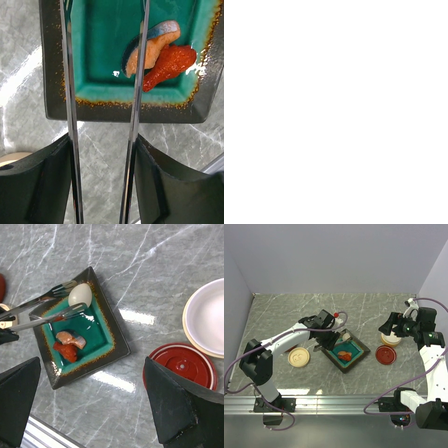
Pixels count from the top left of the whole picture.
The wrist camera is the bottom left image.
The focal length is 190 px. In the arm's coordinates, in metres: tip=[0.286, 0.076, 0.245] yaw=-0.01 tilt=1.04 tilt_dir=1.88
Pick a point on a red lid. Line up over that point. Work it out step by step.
Red lid: at (181, 366)
Spot straight below the gripper: (155, 357)
Gap right in the image ~ 0.046 m
Gap up in the image ~ -0.015 m
Image right, in the arm's axes = (cos(yaw), sin(yaw)) = (cos(-0.01), sin(-0.01)) = (1.000, -0.010)
Image up, in the arm's axes = (-sin(yaw), cos(yaw)) = (0.010, 1.000)
Move = gap right * image right + gap up * image up = 0.046 * (1.000, -0.010) + (-0.015) * (0.010, 1.000) = (0.046, -0.015) m
Target = tip + move = (0.286, 0.076) + (0.046, -0.015) = (0.332, 0.061) m
Distance to move = sqrt(0.046**2 + (-0.015)**2) = 0.048 m
Lined up before the move (within 0.02 m)? 0.048 >= 0.02, so no
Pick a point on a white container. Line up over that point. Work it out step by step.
White container: at (222, 315)
Spot straight below the gripper: (155, 357)
Gap right in the image ~ 0.109 m
Gap up in the image ~ 0.067 m
Image right, in the arm's axes = (cos(yaw), sin(yaw)) = (cos(-0.01), sin(-0.01)) = (1.000, -0.010)
Image up, in the arm's axes = (-sin(yaw), cos(yaw)) = (0.010, 1.000)
Move = gap right * image right + gap up * image up = 0.109 * (1.000, -0.010) + 0.067 * (0.010, 1.000) = (0.110, 0.066) m
Target = tip + move = (0.286, 0.076) + (0.110, 0.066) = (0.396, 0.142) m
Distance to move = sqrt(0.110**2 + 0.066**2) = 0.128 m
Lined up before the move (within 0.02 m)? 0.128 >= 0.02, so no
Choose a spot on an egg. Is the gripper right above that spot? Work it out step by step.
Egg: at (80, 295)
Spot straight below the gripper: (155, 357)
Gap right in the image ~ -0.135 m
Gap up in the image ~ 0.127 m
Image right, in the arm's axes = (cos(yaw), sin(yaw)) = (cos(-0.01), sin(-0.01)) = (1.000, -0.010)
Image up, in the arm's axes = (-sin(yaw), cos(yaw)) = (0.010, 1.000)
Move = gap right * image right + gap up * image up = -0.135 * (1.000, -0.010) + 0.127 * (0.010, 1.000) = (-0.134, 0.128) m
Target = tip + move = (0.286, 0.076) + (-0.134, 0.128) = (0.152, 0.204) m
Distance to move = sqrt((-0.134)**2 + 0.128**2) = 0.185 m
Lined up (within 0.02 m)? 0.185 >= 0.02, so no
